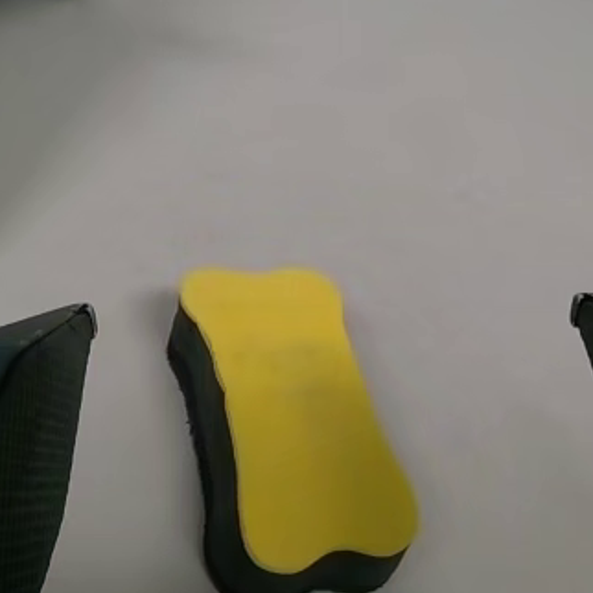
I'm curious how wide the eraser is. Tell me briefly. The eraser: about 3.5 centimeters.
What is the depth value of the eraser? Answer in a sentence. The camera is 12.7 centimeters from the eraser.
